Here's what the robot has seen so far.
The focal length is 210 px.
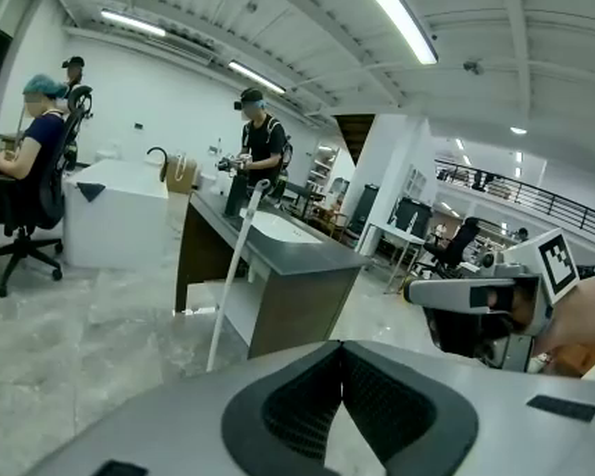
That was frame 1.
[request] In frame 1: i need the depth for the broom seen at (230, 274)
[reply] 0.61 m
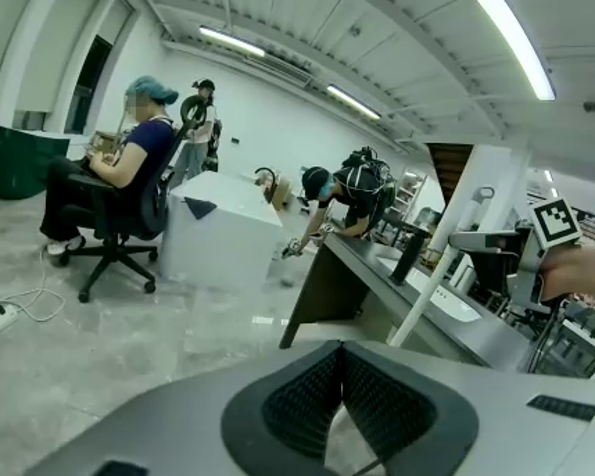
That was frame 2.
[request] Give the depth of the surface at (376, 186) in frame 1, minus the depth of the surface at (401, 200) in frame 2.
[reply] -1.59 m
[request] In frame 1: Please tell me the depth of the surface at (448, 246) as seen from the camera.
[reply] 2.55 m
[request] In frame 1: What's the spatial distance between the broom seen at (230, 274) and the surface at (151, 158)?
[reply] 4.42 m
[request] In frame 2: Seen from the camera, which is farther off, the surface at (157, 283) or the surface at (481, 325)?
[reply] the surface at (157, 283)
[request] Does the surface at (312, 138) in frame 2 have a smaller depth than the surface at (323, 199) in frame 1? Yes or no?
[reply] no
